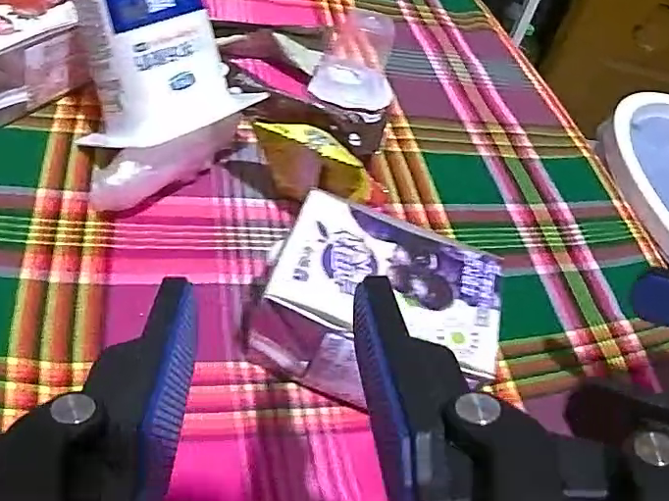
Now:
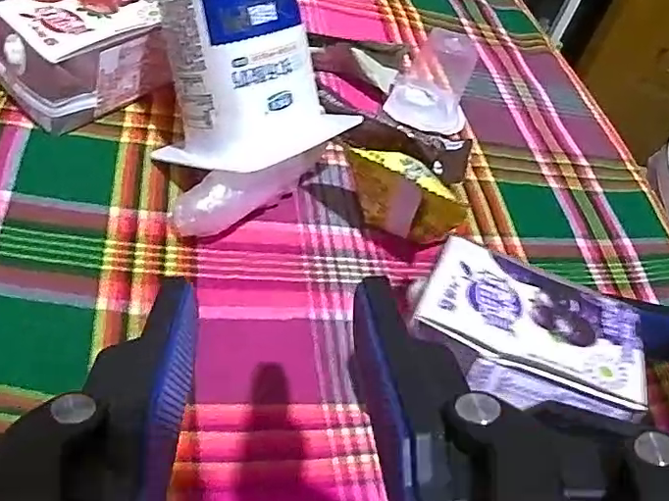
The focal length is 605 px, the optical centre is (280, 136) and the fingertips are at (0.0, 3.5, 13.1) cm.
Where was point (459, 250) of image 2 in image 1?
[317, 209]
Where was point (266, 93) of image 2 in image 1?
[168, 74]
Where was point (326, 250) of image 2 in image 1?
[239, 221]
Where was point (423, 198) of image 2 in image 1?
[323, 165]
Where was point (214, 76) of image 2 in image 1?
[119, 62]
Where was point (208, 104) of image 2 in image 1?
[117, 89]
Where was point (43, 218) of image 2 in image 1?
out of view
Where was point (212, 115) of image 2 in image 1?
[121, 98]
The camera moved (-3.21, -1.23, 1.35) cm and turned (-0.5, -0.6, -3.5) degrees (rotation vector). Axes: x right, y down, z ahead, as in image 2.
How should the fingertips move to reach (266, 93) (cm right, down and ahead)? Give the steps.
Match in image 1: (168, 74)
Lens distortion: small
Corrected for the turn = (168, 74) rotated by (0.5, 0.6, 3.5) degrees = (179, 62)
Shift in x = 179 − 266 = -87 px
Pixels from centre = 179 − 280 = -101 px
Depth = (focal length × move right − pixels from centre × move ahead) / shift = (605 × (-3.21) − (-101) × 1.35) / (-87) = (-1942.05 − (-136.35)) / (-87) = -1805.7 / (-87) = 20.8 cm
Right of the camera = (x − centre x) × depth / focal length = (266 − 280) × 20.8 / 605 = -0.5 cm
Down from the camera = (y − centre y) × depth / focal length = (93 − 136) × 20.8 / 605 = -1.5 cm
Offset = (right, down, depth) − fingertips = (-0.5, -1.5, 20.8) − (0.0, 3.5, 13.1) = (-0.5, -5.0, 7.7) cm
If I closed now, would that point be between the fingertips? no
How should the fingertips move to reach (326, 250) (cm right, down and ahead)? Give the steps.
Match in image 1: (239, 221)
Lens distortion: small
Corrected for the turn = (239, 221) rotated by (0.5, 0.6, 3.5) degrees = (240, 213)
Shift in x = 240 − 326 = -86 px
Pixels from centre = 240 − 280 = -40 px
Depth = (focal length × move right − pixels from centre × move ahead) / shift = (605 × (-3.21) − (-40) × 1.35) / (-86) = (-1942.05 − (-54)) / (-86) = -1888.05 / (-86) = 22.0 cm
Right of the camera = (x − centre x) × depth / focal length = (326 − 280) × 22.0 / 605 = 1.7 cm
Down from the camera = (y − centre y) × depth / focal length = (250 − 136) × 22.0 / 605 = 4.1 cm
Offset = (right, down, depth) − fingertips = (1.7, 4.1, 22.0) − (0.0, 3.5, 13.1) = (1.7, 0.6, 8.9) cm
If I closed now, would that point be between the fingertips? no
